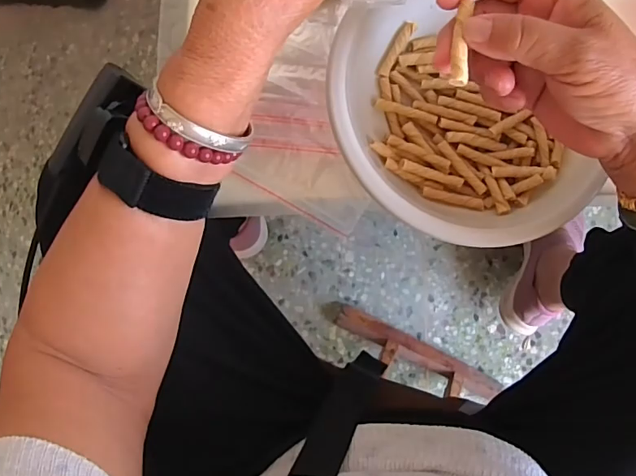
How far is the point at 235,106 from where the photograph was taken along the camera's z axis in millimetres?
224

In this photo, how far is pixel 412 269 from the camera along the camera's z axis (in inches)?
31.54

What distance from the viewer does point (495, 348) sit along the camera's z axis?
803 mm

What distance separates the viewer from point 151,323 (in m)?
0.270

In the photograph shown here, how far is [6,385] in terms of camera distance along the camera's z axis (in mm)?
236

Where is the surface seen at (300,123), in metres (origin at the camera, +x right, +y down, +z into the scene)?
(-0.014, -0.085, 0.364)

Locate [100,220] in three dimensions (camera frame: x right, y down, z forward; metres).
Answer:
(-0.110, -0.009, 0.237)

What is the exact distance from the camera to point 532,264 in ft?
2.343

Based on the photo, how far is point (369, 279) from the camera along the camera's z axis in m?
0.814

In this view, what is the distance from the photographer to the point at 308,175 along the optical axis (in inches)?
14.46

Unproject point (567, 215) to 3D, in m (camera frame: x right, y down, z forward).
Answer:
(0.157, -0.015, 0.288)

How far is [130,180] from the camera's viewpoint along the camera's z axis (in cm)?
22.8
